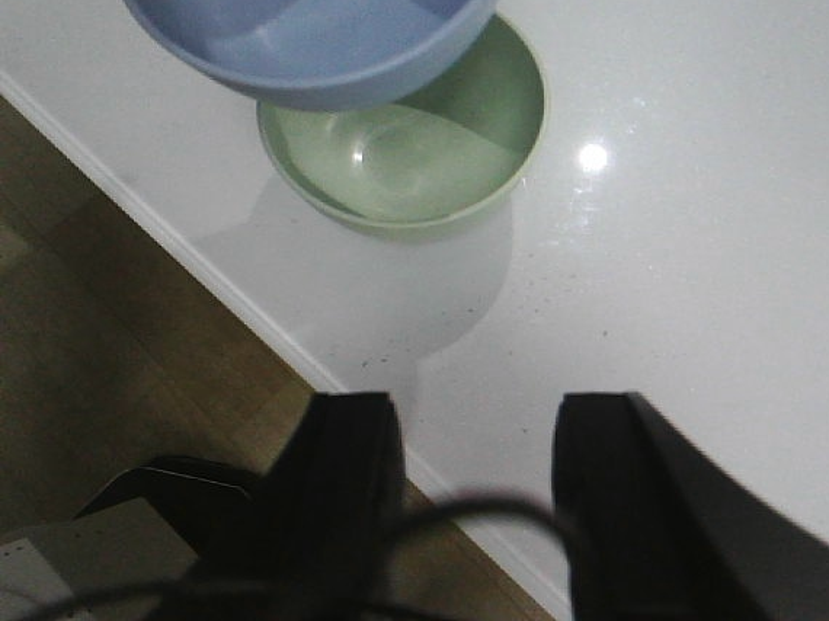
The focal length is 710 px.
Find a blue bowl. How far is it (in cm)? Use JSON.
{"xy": [309, 16], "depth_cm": 28.4}
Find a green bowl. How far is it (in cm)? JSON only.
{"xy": [418, 162], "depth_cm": 37.6}
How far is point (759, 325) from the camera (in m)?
0.351
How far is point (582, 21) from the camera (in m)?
0.427
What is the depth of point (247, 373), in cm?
111.6
